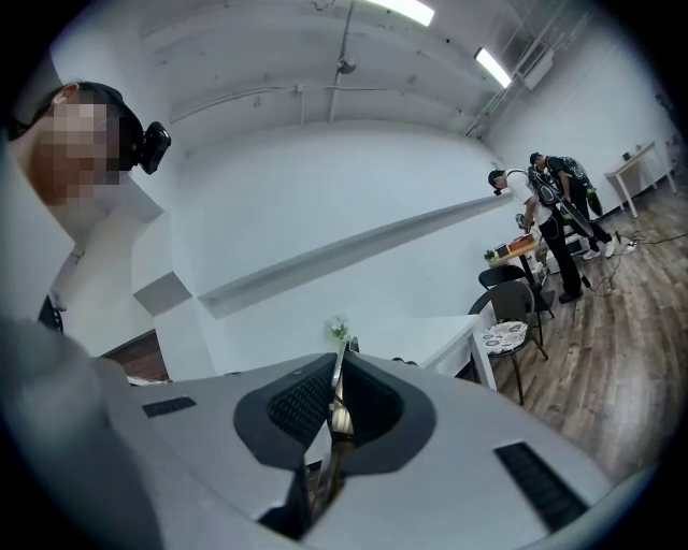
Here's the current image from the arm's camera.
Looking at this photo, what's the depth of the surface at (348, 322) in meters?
1.13 metres
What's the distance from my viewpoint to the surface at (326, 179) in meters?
1.28 metres
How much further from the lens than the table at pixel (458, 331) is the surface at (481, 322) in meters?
0.67 metres
